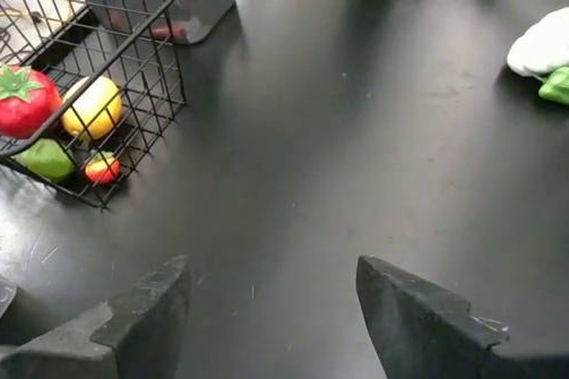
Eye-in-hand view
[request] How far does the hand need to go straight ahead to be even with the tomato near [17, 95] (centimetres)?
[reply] Something like 24.8 cm.
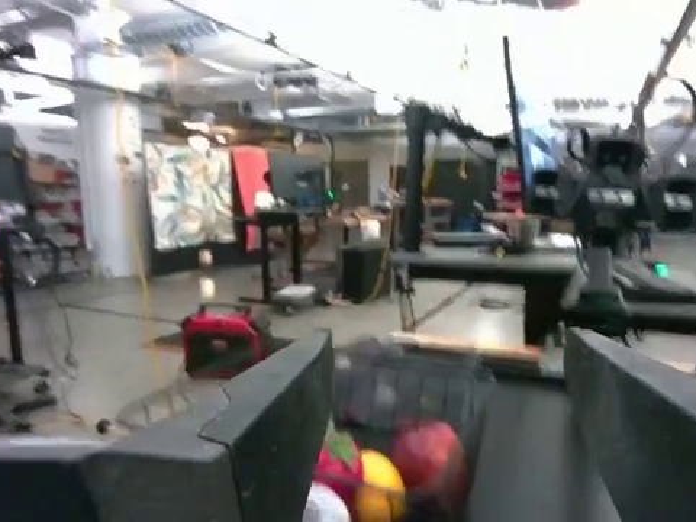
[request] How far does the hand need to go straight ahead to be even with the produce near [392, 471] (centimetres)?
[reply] Something like 25.6 cm.
